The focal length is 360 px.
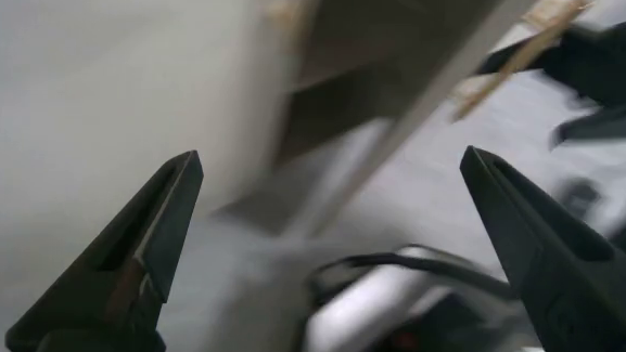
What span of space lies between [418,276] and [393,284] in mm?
50

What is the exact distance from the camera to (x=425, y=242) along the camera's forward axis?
3.141ft

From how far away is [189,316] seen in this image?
2.395 feet

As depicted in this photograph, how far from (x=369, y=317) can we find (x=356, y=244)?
1.014ft

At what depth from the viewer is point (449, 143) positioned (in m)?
1.098

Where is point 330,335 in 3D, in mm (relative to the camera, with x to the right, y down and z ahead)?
(28, 259, 573)

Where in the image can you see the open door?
(428, 96)

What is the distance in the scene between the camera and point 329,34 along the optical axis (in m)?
0.545

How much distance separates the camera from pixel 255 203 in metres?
0.871

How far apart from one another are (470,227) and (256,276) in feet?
2.051

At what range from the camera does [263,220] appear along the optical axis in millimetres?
859

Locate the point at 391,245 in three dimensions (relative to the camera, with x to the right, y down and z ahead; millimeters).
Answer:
(203, 180, 924)

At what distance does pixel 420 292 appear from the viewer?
634 mm

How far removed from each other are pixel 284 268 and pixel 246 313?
129 mm

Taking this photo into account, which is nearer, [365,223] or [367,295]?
[367,295]

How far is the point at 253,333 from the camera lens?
2.460 ft
